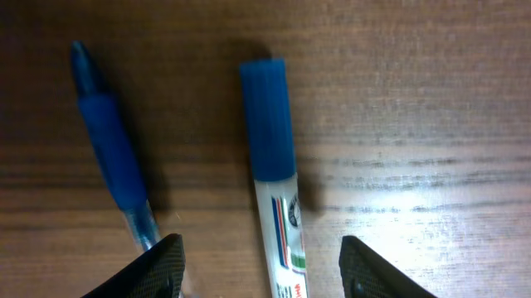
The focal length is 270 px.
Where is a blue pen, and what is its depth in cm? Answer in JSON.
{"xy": [96, 100], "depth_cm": 8.6}
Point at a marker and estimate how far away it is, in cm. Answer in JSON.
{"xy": [262, 73], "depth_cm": 8.0}
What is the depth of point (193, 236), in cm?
11.2
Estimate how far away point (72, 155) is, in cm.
10.1
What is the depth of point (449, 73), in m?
0.09
